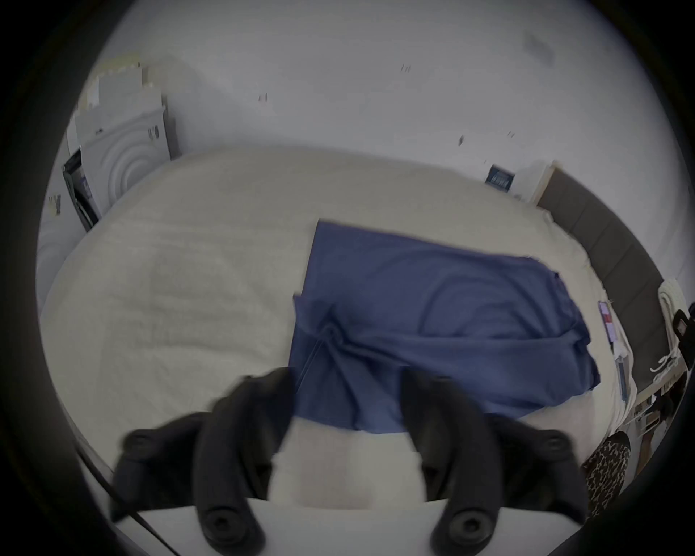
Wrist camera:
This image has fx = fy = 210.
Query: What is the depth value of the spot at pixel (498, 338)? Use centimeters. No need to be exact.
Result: 25 cm or so.
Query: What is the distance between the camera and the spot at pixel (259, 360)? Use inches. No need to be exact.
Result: Roughly 8 in.
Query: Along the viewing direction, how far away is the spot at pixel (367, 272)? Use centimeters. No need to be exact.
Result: Looks like 31 cm.
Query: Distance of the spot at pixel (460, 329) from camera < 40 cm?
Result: yes
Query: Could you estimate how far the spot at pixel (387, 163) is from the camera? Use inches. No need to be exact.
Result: 29 in from the camera.
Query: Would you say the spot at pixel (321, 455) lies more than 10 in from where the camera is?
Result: no
